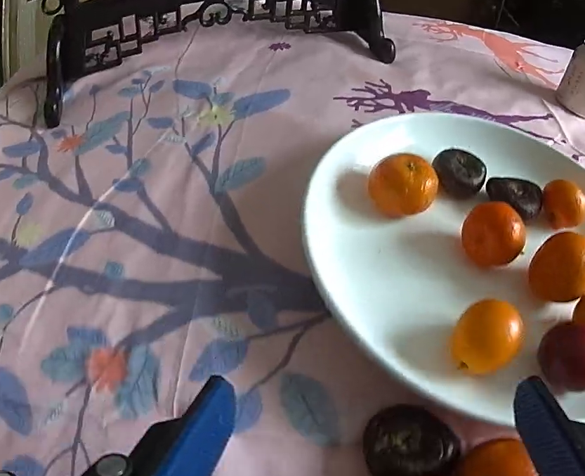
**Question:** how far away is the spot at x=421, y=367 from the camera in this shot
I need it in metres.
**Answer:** About 0.203 metres.

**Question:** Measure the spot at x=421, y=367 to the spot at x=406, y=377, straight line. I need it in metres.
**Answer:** About 0.032 metres, straight-line.

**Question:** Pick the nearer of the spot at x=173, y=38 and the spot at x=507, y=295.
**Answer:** The spot at x=507, y=295.

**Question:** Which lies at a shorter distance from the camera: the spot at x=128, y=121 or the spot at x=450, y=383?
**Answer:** That would be the spot at x=450, y=383.

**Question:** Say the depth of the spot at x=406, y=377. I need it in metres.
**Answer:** 0.175 metres.

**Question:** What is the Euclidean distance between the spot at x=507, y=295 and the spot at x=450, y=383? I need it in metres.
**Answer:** Approximately 0.080 metres.

